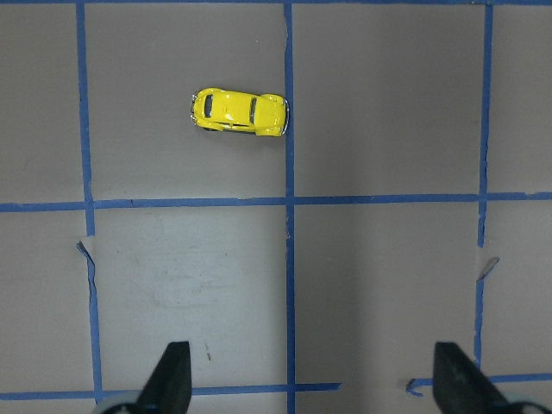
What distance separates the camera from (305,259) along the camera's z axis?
0.50m

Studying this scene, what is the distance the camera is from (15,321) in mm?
491

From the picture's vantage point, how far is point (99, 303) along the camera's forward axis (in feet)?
1.62

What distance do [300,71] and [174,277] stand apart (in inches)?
11.59

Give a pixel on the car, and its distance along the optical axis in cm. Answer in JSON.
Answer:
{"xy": [239, 113], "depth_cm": 44.7}

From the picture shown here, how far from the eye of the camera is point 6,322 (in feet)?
1.61

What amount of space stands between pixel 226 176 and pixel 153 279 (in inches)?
6.13

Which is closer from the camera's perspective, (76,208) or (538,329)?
(76,208)

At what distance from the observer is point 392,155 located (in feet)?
1.62

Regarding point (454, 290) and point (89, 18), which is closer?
point (89, 18)

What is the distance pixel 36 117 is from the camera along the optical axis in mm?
471

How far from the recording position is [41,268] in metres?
0.49

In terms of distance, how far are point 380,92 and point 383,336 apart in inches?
12.05

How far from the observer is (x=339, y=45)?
47.9 centimetres

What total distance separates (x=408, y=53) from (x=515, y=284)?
1.054ft

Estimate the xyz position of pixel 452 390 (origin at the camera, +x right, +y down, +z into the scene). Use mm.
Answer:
(56, 59, 129)

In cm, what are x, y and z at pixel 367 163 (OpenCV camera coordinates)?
(11.0, -5.6, 49.2)
